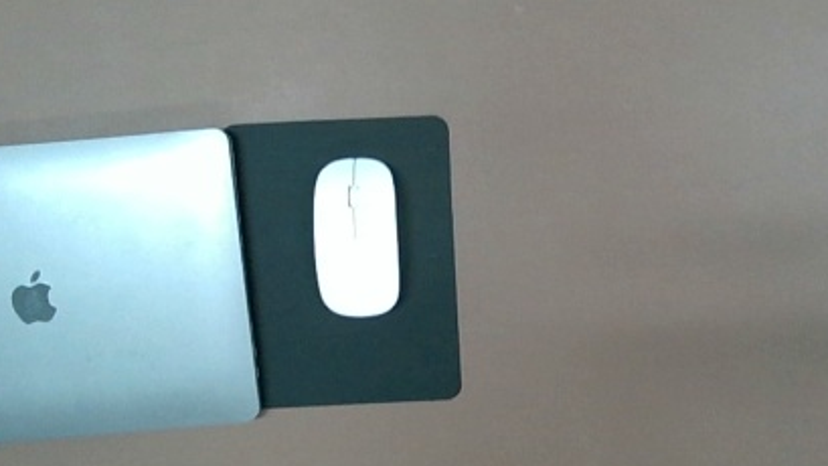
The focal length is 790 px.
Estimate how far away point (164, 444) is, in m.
0.581
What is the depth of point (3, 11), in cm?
54.8
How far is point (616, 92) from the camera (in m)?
0.570
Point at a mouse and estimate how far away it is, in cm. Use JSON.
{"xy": [357, 238], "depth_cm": 56.3}
